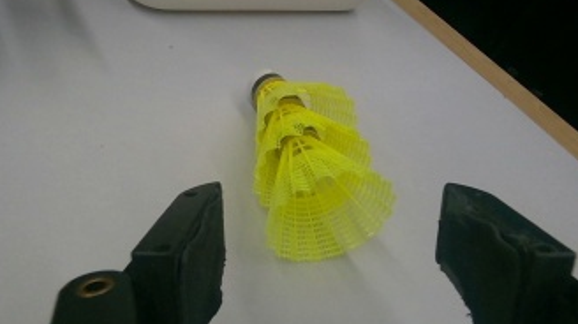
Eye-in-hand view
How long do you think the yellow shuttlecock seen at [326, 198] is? Around 10.1 centimeters long.
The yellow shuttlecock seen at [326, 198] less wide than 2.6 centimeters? No.
